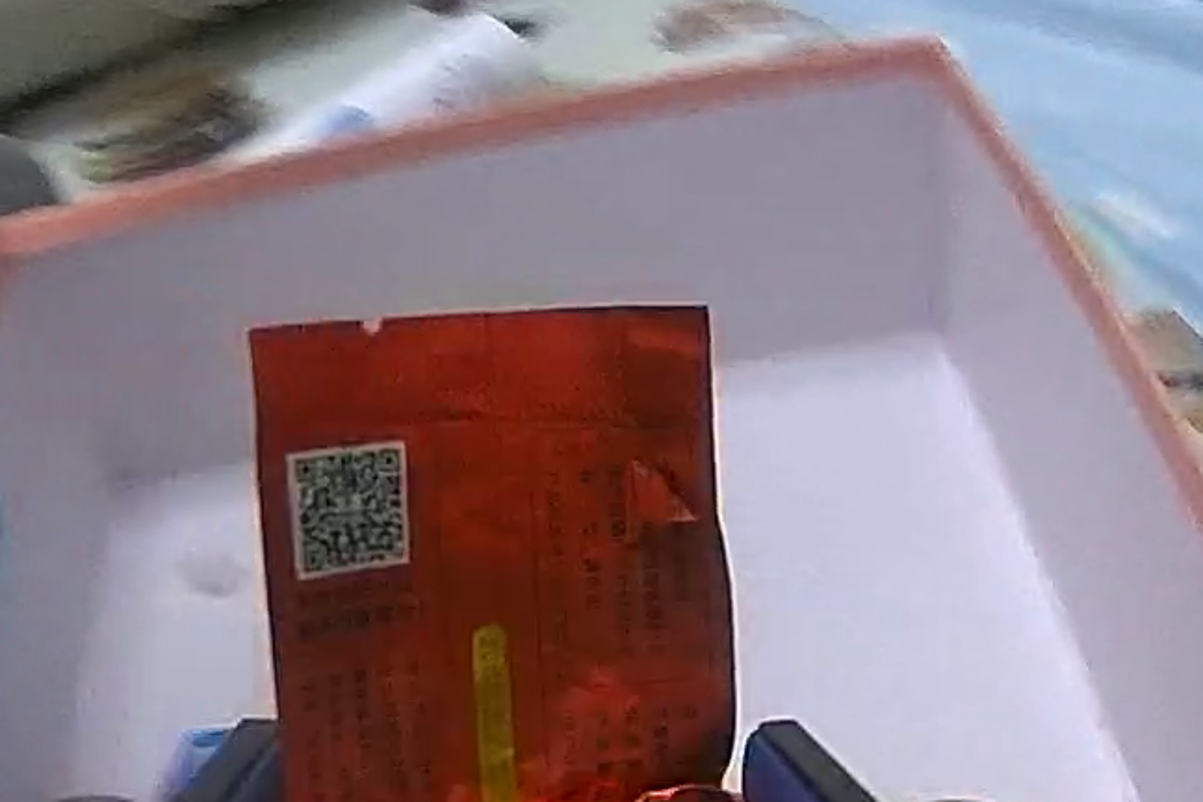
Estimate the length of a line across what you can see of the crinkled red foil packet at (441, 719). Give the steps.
Real size ≈ 4.7 cm
Edge pixels: (282, 737), (732, 689)
Size in the image = √((732 - 282)² + (737 - 689)²) = 453 px
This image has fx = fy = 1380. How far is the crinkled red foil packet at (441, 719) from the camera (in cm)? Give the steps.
Distance from the camera = focal length · real size / size in the image = 1380 · 4.7 / 453 = 14.3 cm
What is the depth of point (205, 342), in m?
0.449
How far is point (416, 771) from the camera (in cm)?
13.4
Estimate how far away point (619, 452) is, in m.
0.138
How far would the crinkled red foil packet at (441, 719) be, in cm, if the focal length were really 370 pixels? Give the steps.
Distance from the camera = focal length · real size / size in the image = 370 · 4.7 / 453 = 3.8 cm
